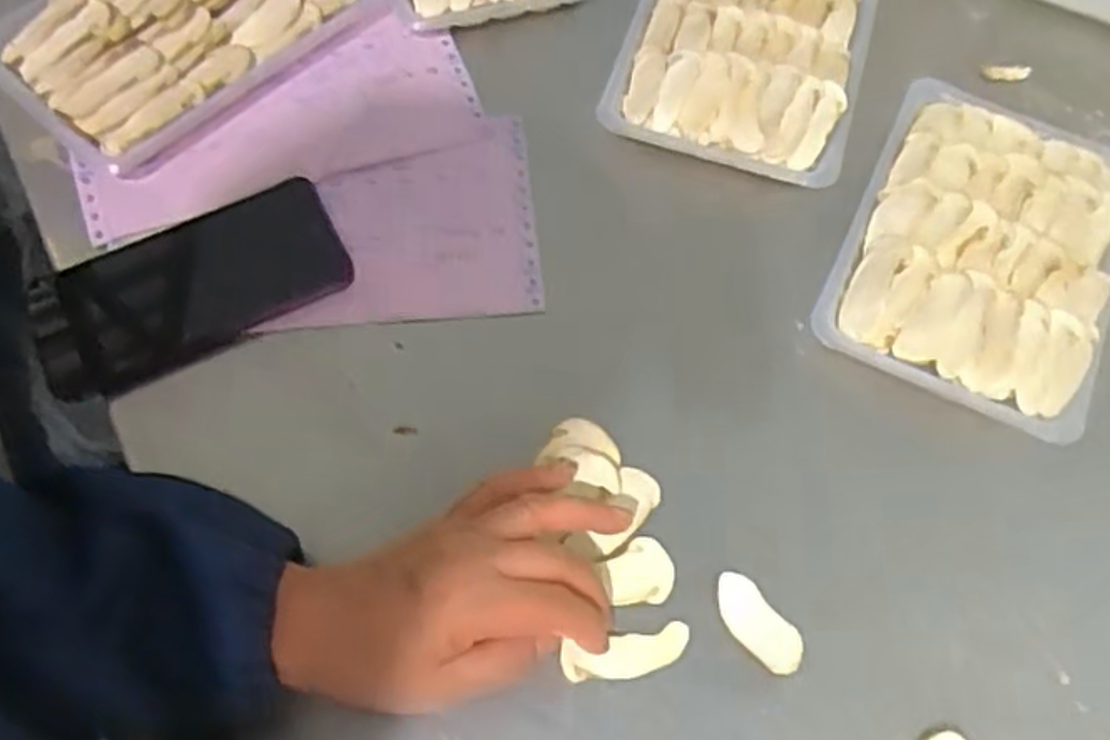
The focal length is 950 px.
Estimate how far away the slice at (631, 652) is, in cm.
43.9
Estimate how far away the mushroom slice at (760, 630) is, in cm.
44.7
